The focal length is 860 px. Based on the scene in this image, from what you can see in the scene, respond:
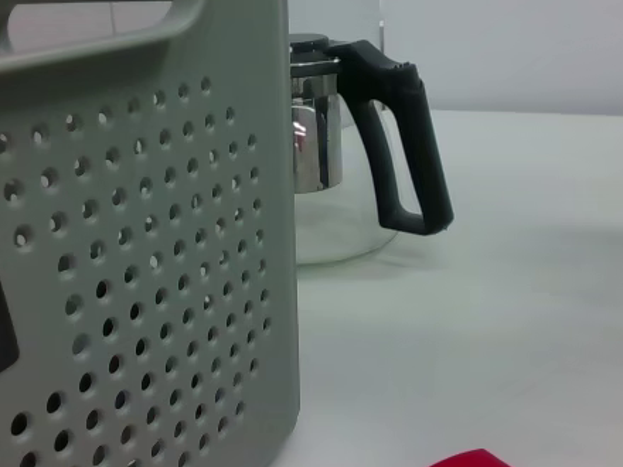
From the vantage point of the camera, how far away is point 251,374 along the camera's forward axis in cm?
27.5

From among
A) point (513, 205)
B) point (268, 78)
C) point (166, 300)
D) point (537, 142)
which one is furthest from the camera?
point (537, 142)

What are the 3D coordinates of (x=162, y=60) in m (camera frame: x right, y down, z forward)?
(-0.038, -0.044, 0.218)

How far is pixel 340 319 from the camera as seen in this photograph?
0.423 m

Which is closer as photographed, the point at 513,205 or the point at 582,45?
the point at 513,205

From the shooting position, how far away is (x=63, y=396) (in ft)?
0.658

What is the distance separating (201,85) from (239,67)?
1.6 centimetres

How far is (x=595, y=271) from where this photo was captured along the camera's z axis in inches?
18.11

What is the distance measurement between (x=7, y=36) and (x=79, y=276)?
22.7cm

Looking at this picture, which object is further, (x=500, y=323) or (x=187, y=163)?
(x=500, y=323)

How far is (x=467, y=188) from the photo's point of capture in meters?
0.612

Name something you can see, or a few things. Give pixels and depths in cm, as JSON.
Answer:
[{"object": "bin wall", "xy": [50, 331], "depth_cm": 19.4}]

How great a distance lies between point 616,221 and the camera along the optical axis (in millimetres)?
528

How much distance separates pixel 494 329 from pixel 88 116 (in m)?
0.256

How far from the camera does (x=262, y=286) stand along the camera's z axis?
0.903 ft

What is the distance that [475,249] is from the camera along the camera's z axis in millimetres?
500

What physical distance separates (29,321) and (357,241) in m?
0.340

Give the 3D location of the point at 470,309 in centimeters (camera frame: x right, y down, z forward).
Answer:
(7.8, 3.7, 42.6)
